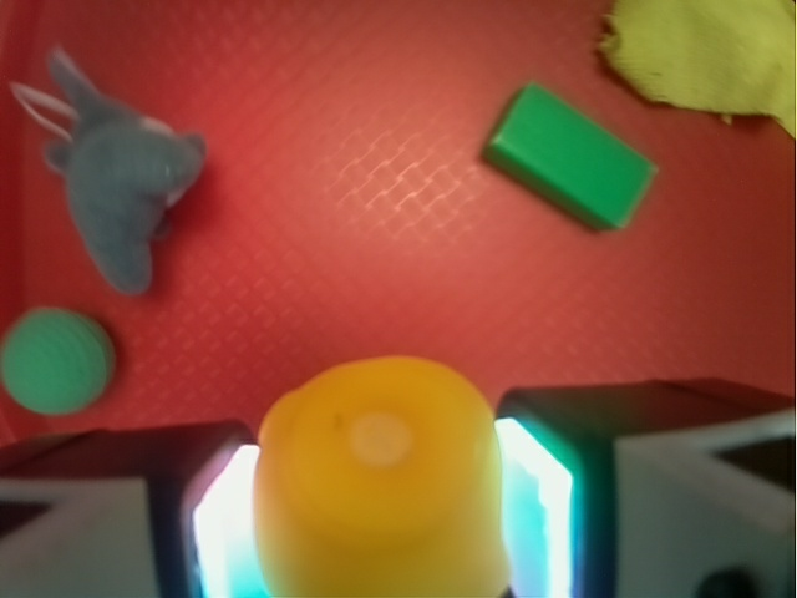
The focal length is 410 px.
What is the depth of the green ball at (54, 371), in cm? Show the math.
True size ≈ 4.1 cm
Edge pixels: (44, 413), (69, 311)
Size in the image = √((69 − 44)² + (413 − 311)²) = 105 px
Depth = focal length × true size / size in the image = 410 × 4.1 / 105 = 16.0 cm
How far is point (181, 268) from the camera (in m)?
0.168
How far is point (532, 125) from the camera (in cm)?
15.4
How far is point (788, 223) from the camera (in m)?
0.175
